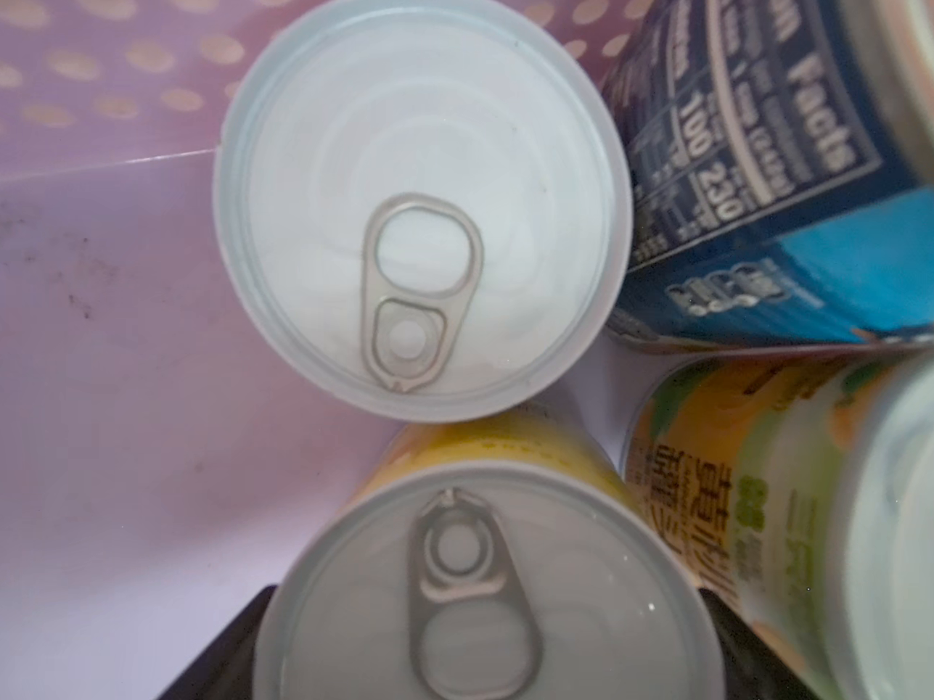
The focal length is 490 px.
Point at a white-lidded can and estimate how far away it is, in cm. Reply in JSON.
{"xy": [425, 186], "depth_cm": 8.9}
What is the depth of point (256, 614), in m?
0.086
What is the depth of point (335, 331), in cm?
8.6
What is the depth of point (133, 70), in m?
0.106
